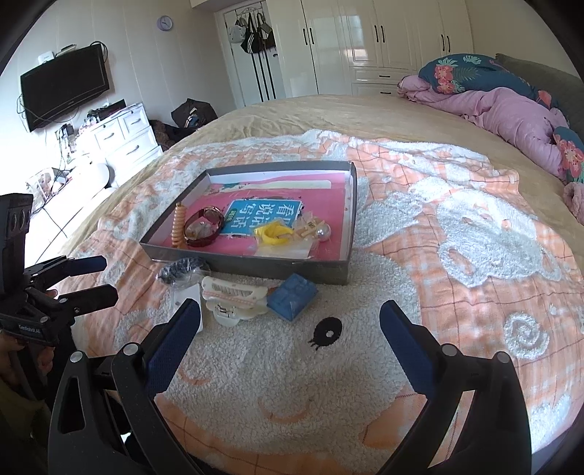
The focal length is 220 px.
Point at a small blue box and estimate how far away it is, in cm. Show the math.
Pixel: (296, 292)
Endpoints: (276, 312), (307, 280)
Apparent span = √((307 − 276)² + (312 − 280)²) = 45 px
Real span ≈ 4.3 cm
Distance from the camera = focal length × real span / apparent span = 220 × 4.3 / 45 = 21.0 cm
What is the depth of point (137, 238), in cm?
35.7
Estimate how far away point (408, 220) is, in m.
0.279
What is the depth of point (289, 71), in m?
2.103
